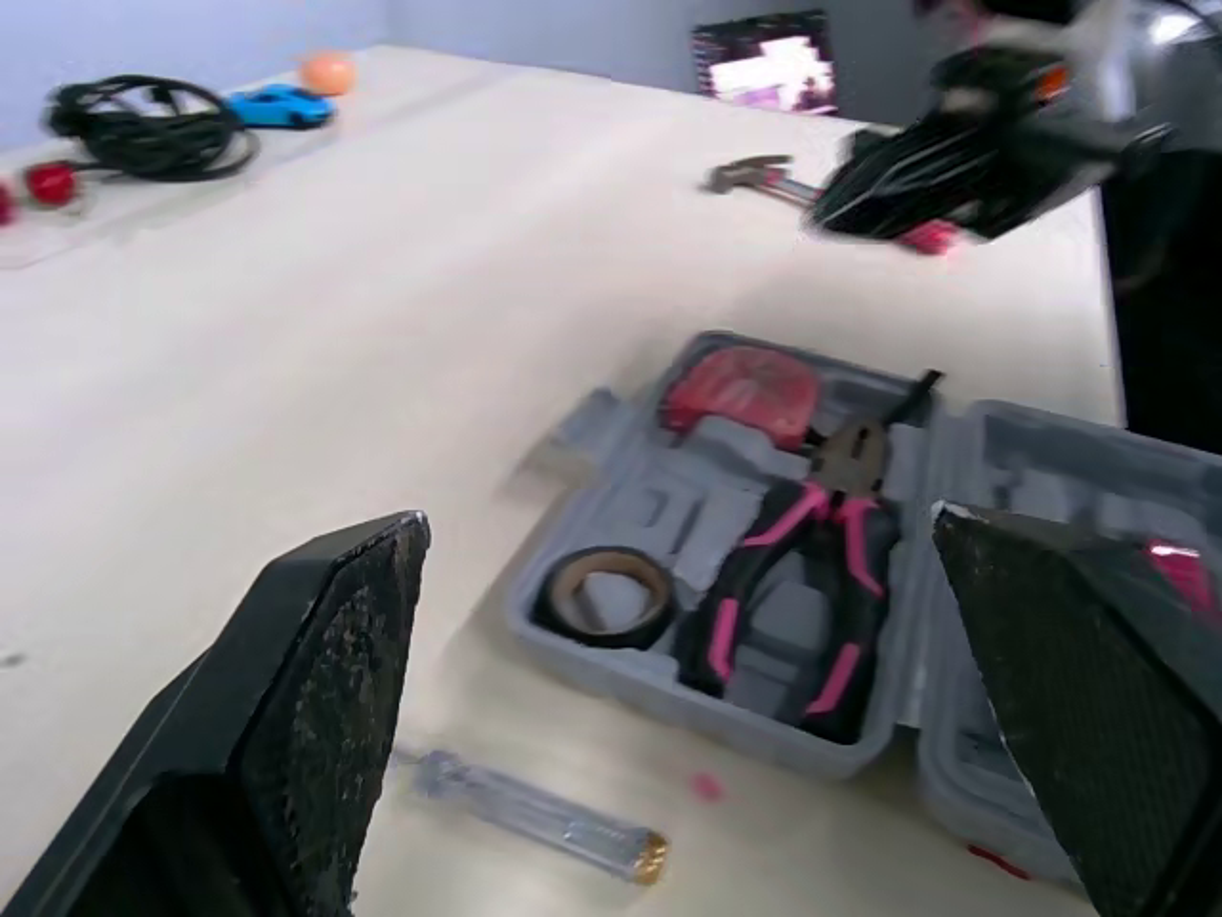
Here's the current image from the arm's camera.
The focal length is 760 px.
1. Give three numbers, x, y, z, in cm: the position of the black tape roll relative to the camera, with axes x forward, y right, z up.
(22.4, -1.6, -4.4)
